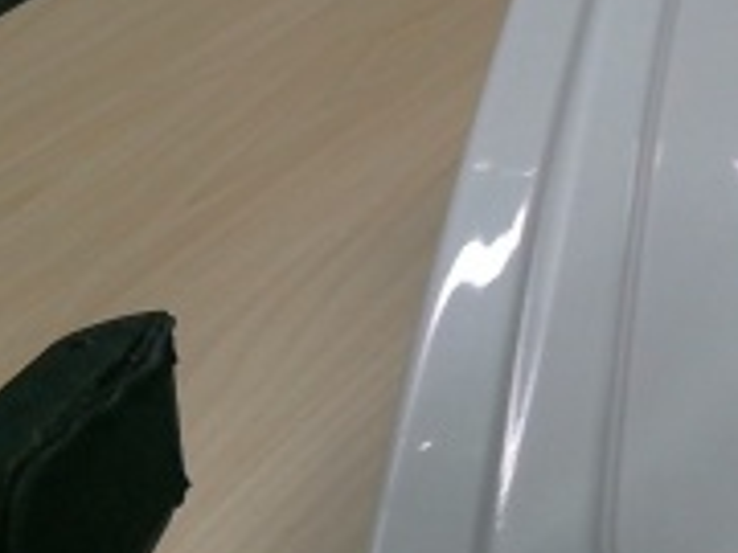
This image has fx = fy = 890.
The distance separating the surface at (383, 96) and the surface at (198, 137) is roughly 7.9 centimetres.
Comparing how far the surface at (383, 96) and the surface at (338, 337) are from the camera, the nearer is the surface at (338, 337).
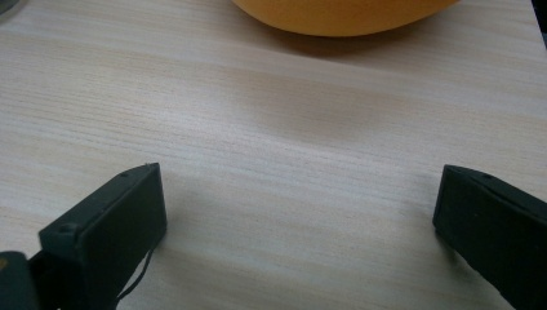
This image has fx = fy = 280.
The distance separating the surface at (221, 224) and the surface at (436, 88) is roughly 11.1 centimetres.
